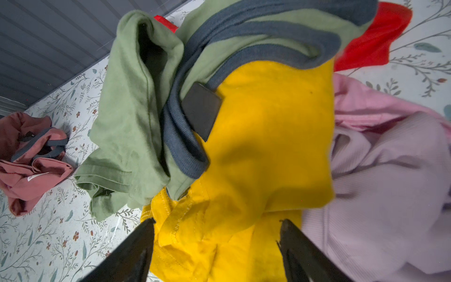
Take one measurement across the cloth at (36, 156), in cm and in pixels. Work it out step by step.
True span ~ 23.3 cm
Edge pixels: (36, 118), (36, 203)
Span in the image = 203 - 118 = 85 px
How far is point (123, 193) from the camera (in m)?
0.277
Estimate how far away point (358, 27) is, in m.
0.110
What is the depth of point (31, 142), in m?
0.359
